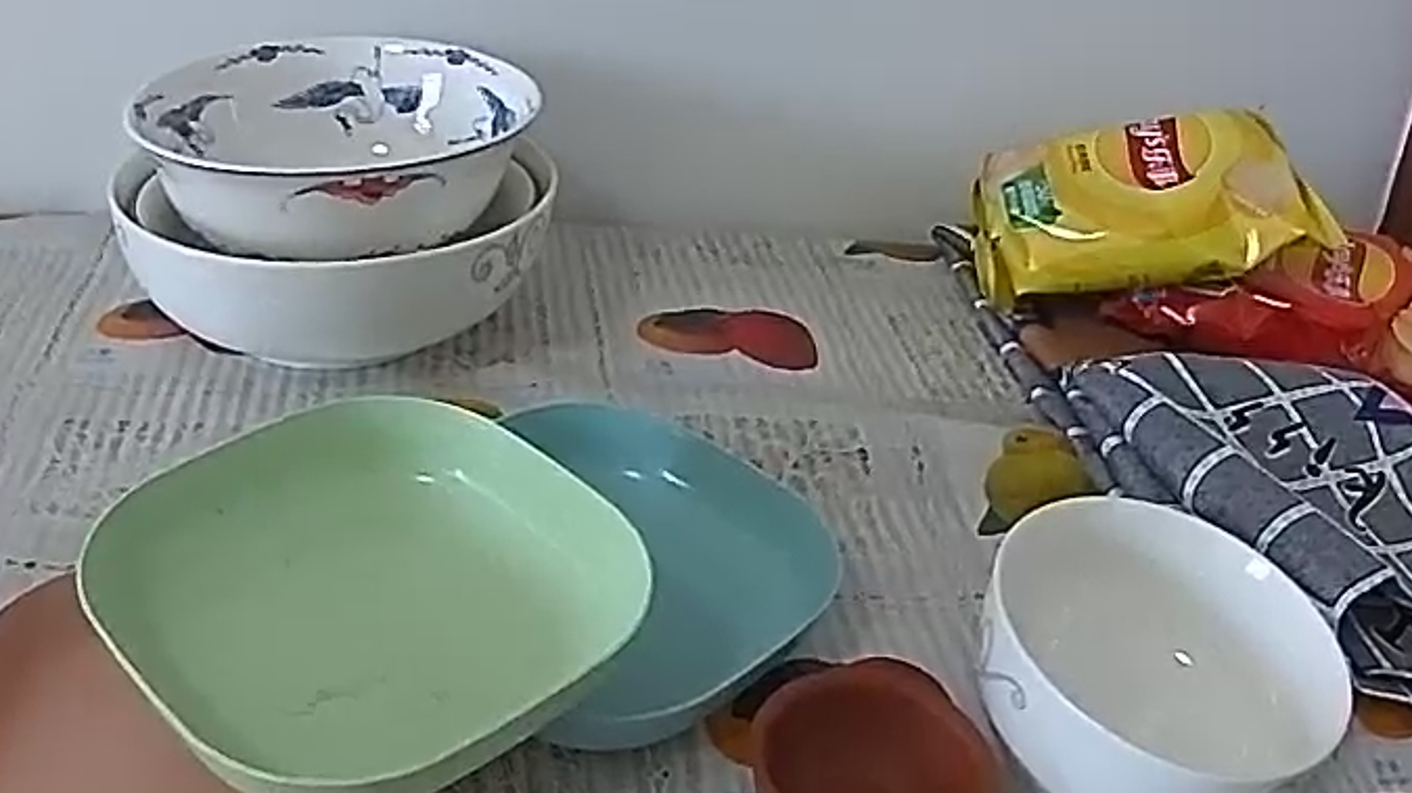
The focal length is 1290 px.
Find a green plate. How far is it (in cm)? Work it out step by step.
Pixel: (356, 603)
Endpoints: (168, 720), (554, 463)
Size in pixels = √((554 - 168)² + (720 - 463)²) = 464 px
Actual size ≈ 13.5 cm
Distance = focal length × actual size / size in pixels = 1290 × 13.5 / 464 = 37.5 cm
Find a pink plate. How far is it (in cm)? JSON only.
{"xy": [42, 791], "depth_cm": 33.7}
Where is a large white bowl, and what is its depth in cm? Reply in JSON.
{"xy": [1159, 678], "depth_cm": 39.2}
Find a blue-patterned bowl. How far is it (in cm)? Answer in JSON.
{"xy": [369, 130], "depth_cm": 59.7}
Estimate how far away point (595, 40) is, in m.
0.624
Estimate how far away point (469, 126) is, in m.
0.575
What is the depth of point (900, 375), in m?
0.566
